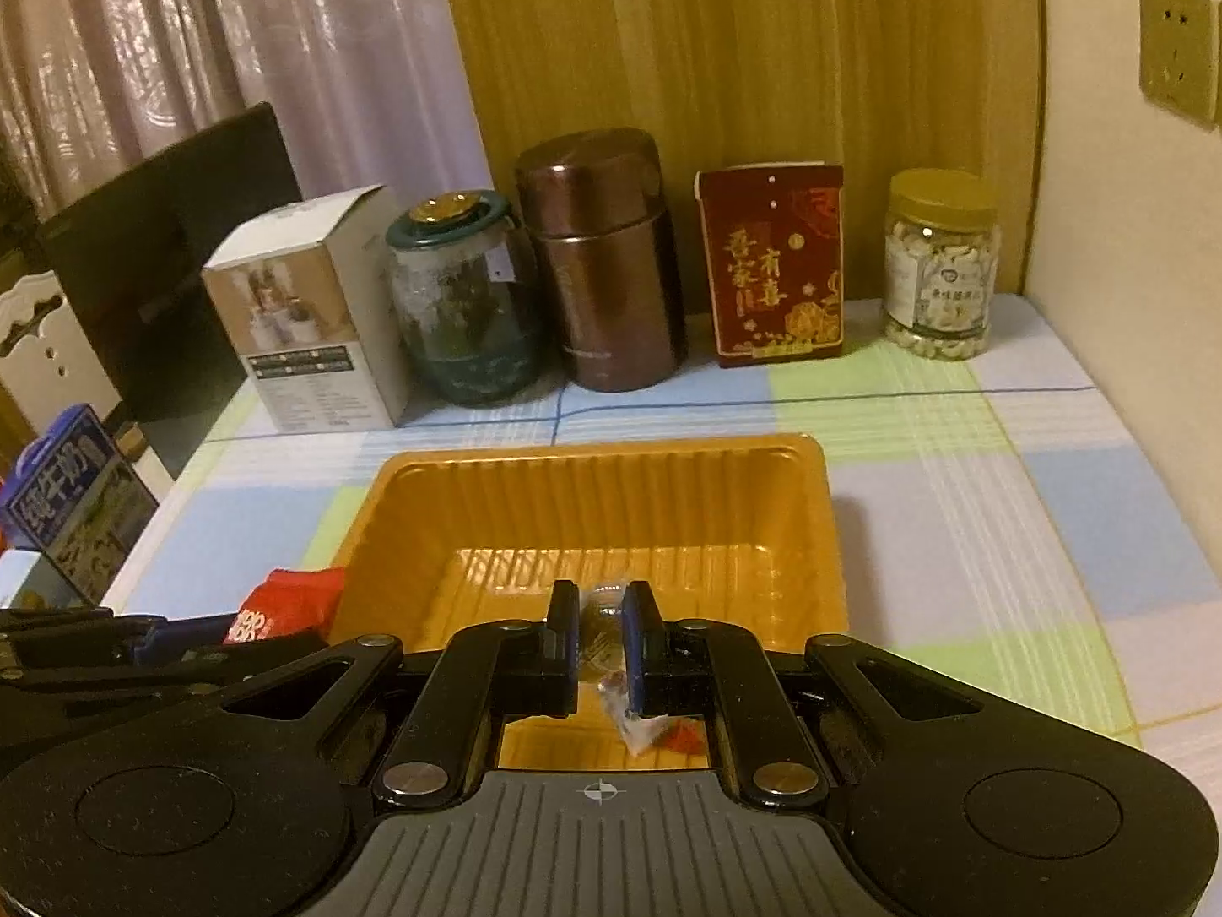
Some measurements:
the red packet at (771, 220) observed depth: 42.3 cm
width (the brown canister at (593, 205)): 10.0 cm
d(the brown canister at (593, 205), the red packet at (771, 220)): 12.8 cm
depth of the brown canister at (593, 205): 42.2 cm
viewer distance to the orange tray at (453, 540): 40.8 cm
